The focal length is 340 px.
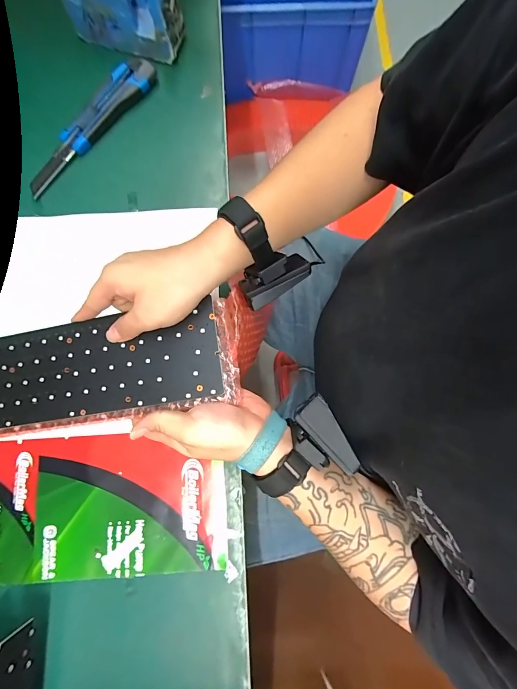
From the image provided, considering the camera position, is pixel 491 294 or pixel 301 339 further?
pixel 301 339

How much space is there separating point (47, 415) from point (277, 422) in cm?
22.6

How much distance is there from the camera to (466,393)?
19.0 centimetres

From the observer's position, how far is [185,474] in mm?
348

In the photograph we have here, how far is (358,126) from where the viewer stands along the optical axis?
28.6 cm

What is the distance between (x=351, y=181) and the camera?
30.2 cm

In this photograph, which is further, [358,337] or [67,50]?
[67,50]

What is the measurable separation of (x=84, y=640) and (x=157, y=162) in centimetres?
51.5

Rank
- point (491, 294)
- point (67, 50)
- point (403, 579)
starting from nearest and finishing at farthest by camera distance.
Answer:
1. point (491, 294)
2. point (403, 579)
3. point (67, 50)

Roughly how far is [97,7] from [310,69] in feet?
2.887

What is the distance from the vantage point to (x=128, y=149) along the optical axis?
41.5 centimetres

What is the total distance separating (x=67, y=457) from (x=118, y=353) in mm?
128

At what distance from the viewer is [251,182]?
1.133 m

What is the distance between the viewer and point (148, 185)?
1.328 feet

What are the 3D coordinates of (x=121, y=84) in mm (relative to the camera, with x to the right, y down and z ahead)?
(-166, -316, 409)

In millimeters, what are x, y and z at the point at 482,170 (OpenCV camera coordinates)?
(116, -90, 174)

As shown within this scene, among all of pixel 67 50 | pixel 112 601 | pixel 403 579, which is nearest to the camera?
pixel 403 579

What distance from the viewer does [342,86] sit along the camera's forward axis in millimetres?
1095

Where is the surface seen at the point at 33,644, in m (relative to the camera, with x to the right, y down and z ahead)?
(-0.199, 0.265, 0.297)

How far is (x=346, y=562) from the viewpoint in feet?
0.989

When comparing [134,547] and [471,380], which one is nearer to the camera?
[471,380]

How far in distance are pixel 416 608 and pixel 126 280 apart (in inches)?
14.58

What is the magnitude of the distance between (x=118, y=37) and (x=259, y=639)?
3.045ft
